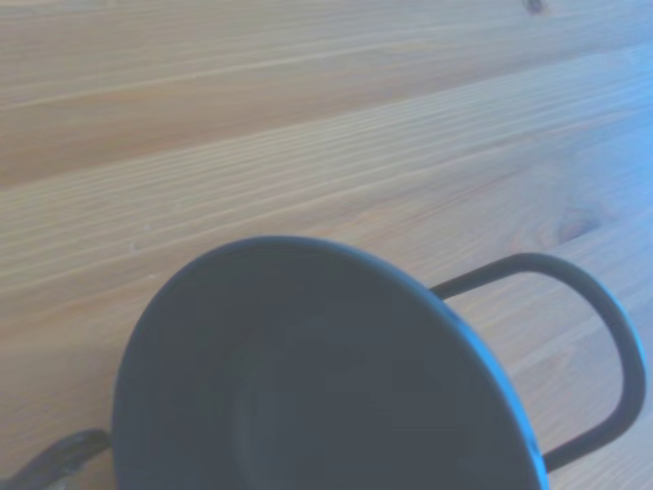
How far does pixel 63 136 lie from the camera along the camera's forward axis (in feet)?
0.86

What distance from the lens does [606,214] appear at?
35.6 cm

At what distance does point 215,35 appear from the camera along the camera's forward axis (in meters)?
0.31

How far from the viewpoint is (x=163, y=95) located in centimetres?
28.8

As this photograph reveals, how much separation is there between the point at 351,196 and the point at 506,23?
0.610 feet

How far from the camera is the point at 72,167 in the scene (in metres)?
0.26

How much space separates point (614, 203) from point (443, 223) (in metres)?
0.12

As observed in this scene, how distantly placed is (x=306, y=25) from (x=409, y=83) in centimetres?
6.4

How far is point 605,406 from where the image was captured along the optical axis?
29.8 centimetres

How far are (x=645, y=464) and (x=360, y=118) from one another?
21.4 cm

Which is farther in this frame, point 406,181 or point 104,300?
point 406,181

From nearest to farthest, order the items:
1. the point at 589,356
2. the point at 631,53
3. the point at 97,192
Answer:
the point at 97,192
the point at 589,356
the point at 631,53

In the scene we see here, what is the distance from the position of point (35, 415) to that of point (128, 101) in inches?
5.48

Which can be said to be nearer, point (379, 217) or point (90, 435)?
point (90, 435)

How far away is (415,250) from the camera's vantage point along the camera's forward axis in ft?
0.98

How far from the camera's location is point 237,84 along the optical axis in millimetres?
306

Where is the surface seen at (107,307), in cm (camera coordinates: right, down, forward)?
(-8.2, 2.2, 23.8)

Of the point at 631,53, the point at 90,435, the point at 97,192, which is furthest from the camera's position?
the point at 631,53

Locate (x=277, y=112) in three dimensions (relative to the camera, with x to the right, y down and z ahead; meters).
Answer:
(-0.023, -0.066, 0.307)

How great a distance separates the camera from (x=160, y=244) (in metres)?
0.26

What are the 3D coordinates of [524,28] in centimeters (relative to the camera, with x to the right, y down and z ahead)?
(12.8, -14.2, 40.6)

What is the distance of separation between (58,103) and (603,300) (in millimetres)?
277

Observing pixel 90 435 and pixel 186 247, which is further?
pixel 186 247
